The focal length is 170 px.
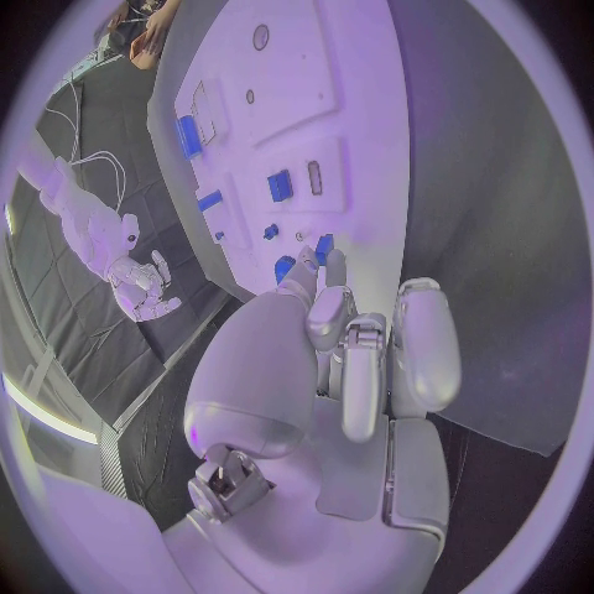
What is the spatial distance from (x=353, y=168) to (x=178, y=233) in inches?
48.87

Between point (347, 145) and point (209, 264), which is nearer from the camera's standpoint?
point (347, 145)

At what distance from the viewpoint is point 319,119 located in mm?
106

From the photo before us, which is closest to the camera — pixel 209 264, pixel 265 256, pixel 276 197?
pixel 276 197

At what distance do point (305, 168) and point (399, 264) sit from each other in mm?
107

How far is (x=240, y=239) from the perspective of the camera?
0.268m

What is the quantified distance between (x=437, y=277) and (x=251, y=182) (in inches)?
8.83

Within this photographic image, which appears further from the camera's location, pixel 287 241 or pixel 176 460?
pixel 176 460

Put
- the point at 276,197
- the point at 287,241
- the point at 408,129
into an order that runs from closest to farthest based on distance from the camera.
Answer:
the point at 408,129, the point at 276,197, the point at 287,241

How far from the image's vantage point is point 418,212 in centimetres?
10.4

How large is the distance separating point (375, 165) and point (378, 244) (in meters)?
0.054

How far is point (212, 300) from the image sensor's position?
4.567 ft

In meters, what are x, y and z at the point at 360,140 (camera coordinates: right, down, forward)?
(0.044, -0.094, 0.098)

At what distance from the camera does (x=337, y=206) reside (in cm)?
13.4

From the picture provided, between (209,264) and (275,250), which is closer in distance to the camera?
(275,250)

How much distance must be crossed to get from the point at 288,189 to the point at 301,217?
3.1cm

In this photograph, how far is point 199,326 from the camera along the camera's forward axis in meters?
1.268

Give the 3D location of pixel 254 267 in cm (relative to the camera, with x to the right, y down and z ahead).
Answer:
(-9.0, -5.0, 31.9)

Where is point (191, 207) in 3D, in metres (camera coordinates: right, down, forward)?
(-0.326, -0.221, 0.414)

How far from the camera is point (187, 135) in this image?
19.1 centimetres

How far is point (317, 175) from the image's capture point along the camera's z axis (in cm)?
12.8

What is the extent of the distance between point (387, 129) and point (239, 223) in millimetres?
227

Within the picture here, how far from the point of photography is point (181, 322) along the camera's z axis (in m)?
1.180
